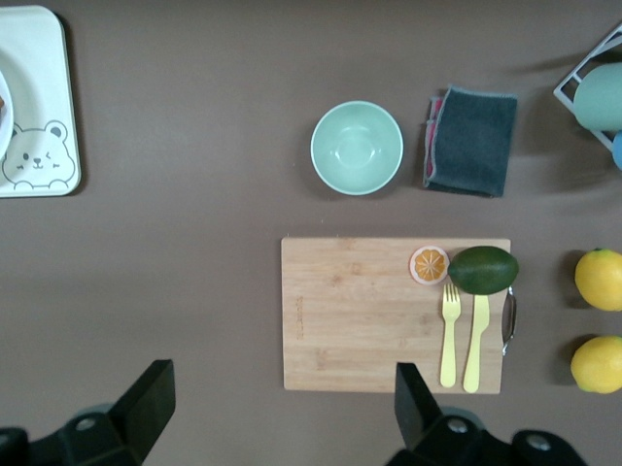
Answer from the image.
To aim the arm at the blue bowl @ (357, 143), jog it 77 mm right and 146 mm up.
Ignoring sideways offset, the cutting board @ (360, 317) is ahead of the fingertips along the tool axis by 391 mm.
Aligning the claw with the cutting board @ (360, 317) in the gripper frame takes 85 mm right and 112 mm down.
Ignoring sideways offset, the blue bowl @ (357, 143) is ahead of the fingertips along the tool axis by 390 mm.
